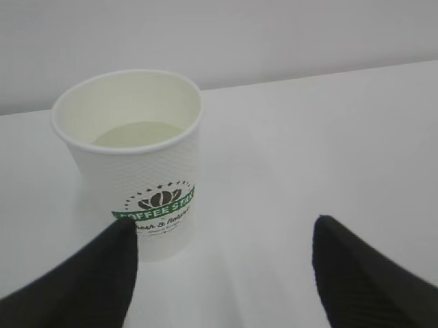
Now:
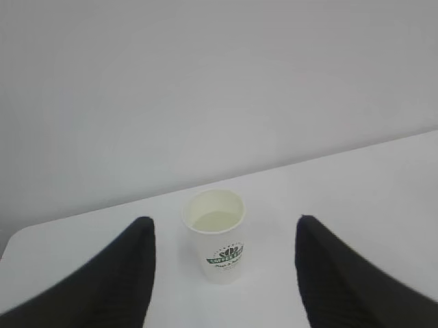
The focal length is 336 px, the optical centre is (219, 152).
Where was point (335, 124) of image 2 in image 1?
[350, 25]
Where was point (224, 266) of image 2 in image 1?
[150, 229]
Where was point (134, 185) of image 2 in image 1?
[23, 89]
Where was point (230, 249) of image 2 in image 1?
[165, 194]
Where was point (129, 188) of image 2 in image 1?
[14, 94]
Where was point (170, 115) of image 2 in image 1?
out of view
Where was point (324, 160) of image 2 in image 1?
[328, 80]
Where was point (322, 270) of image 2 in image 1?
on the gripper
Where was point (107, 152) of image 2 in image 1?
out of view
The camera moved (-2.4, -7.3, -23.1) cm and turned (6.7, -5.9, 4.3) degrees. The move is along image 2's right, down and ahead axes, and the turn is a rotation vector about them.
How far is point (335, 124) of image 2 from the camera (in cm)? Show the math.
Same point in image 1: (350, 25)
Lens distortion: small
Corrected for the turn = (350, 25) rotated by (-6.7, 5.9, -4.3) degrees = (377, 53)
Disparity in y = 53 − 124 = -71 px
Pixels from centre = 53 − 152 = -99 px
Depth = (focal length × move down − pixels from centre × move ahead) ÷ disparity = (336 × (-7.3) − (-99) × (-23.1)) ÷ (-71) = (-2452.8 − 2286.9) ÷ (-71) = -4739.7 ÷ (-71) = 66.8 cm
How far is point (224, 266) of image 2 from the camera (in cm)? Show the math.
Same point in image 1: (150, 229)
Lens distortion: small
Corrected for the turn = (150, 229) rotated by (-6.7, 5.9, -4.3) degrees = (191, 274)
Disparity in x = 191 − 224 = -33 px
Pixels from centre = 191 − 219 = -28 px
Depth = (focal length × move right − pixels from centre × move ahead) ÷ disparity = (336 × (-2.4) − (-28) × (-23.1)) ÷ (-33) = (-806.4 − 646.8) ÷ (-33) = -1453.2 ÷ (-33) = 44.0 cm
